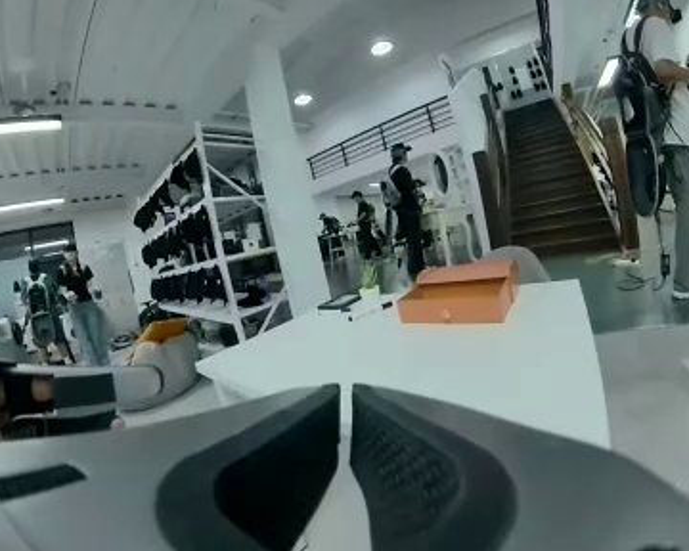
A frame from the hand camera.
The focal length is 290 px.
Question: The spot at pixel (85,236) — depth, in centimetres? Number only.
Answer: 466.3

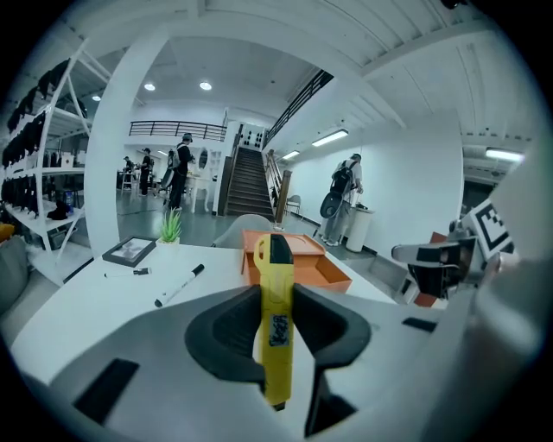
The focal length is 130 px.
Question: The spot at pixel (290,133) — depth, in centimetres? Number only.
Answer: 344.8

